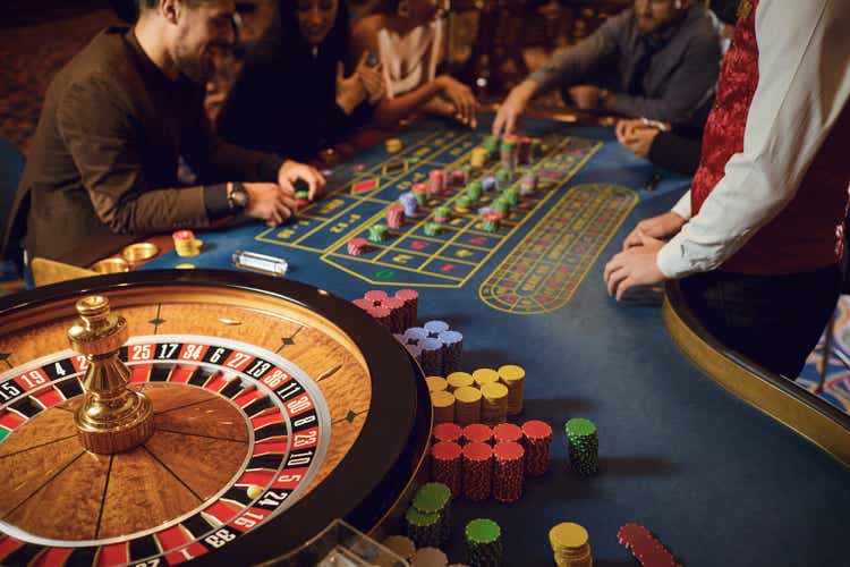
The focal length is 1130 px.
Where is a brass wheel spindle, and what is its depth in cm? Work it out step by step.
Location: (107, 382)
Edge pixels: (91, 296), (119, 450)
Span in pixels = √((119 − 91)² + (450 − 296)²) = 157 px
Physical span ≈ 17.0 cm
Depth = focal length × physical span ÷ span in pixels = 1130 × 17.0 ÷ 157 = 122.4 cm
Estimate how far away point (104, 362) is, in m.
1.22
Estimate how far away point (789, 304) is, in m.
1.62
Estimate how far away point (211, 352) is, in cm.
140.1
